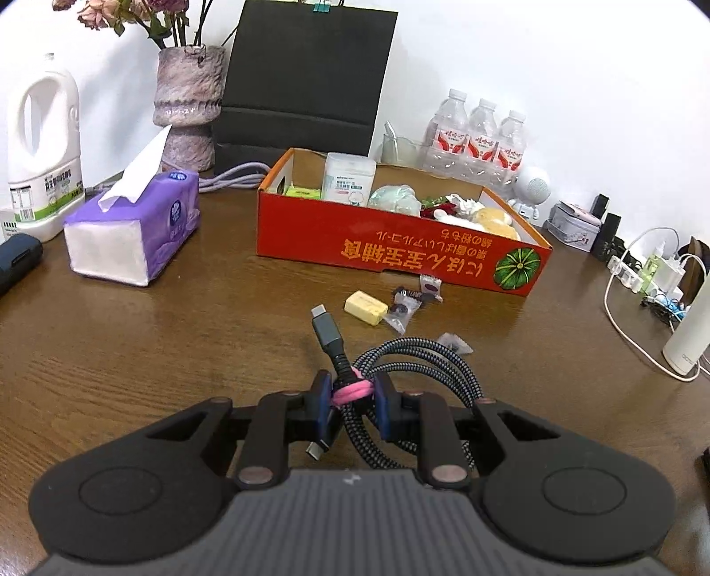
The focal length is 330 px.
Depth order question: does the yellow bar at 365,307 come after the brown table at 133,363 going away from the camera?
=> Yes
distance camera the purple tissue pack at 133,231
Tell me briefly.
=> It's 21.9 centimeters away.
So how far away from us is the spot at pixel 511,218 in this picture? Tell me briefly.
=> Its depth is about 41.9 centimeters.
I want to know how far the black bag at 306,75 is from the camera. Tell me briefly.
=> 42.1 centimeters from the camera.
